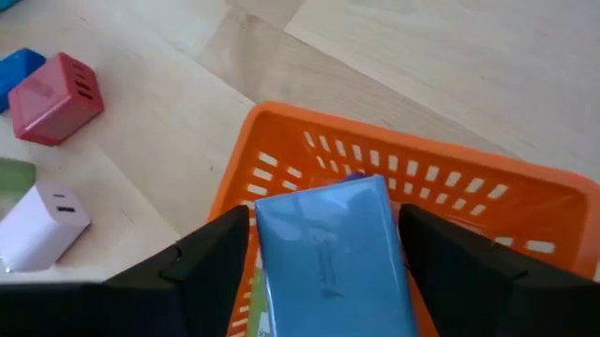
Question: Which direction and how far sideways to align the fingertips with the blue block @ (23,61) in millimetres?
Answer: Left: 240 mm

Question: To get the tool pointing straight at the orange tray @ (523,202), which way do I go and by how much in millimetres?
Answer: Right: 64 mm, then up: 10 mm

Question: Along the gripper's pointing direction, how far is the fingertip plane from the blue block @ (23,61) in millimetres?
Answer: 170 mm

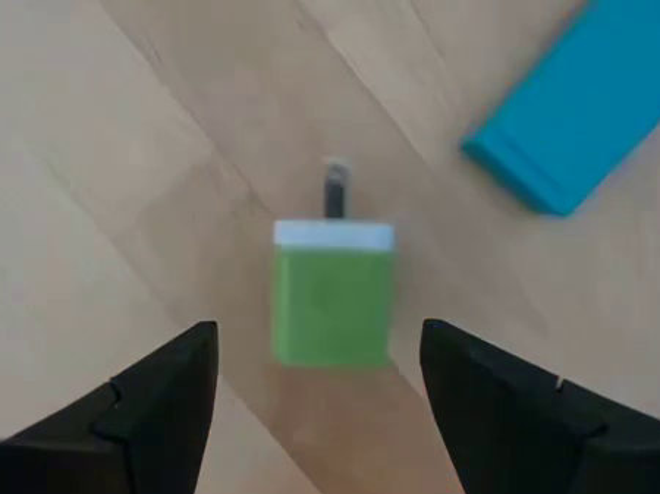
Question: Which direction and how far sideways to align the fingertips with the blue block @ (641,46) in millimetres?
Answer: Right: 84 mm

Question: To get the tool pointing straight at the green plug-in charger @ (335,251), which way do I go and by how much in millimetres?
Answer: Right: 3 mm, then up: 16 mm

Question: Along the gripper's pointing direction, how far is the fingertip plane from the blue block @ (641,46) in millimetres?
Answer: 39 mm

